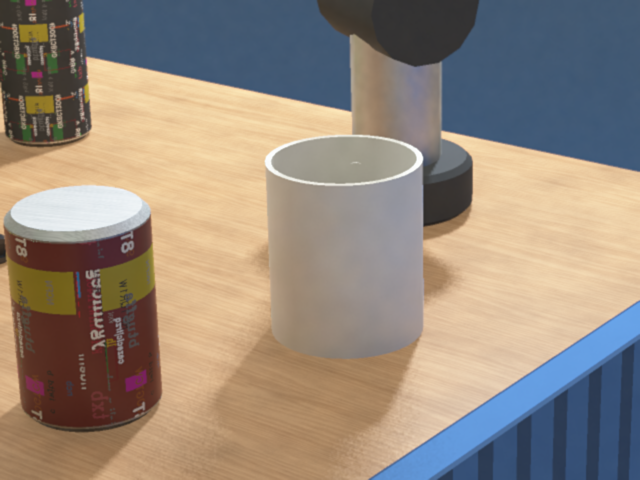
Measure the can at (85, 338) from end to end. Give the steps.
True size ≈ 12.7 cm
Edges: (74, 186), (93, 431)
Size in pixels = √((93 − 74)² + (431 − 186)²) = 246 px
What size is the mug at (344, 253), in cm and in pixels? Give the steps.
True size ≈ 13.2 cm
Edges: (344, 135), (344, 358)
Size in pixels = 358 − 135 = 223 px
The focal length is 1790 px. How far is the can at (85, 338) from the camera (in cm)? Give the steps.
Distance from the camera = focal length × true size ÷ size in pixels = 1790 × 12.7 ÷ 246 = 92.4 cm
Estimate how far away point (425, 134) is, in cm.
117.0
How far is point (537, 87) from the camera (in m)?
4.740
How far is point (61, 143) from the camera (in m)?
1.348
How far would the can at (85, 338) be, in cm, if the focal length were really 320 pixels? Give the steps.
Distance from the camera = focal length × true size ÷ size in pixels = 320 × 12.7 ÷ 246 = 16.5 cm
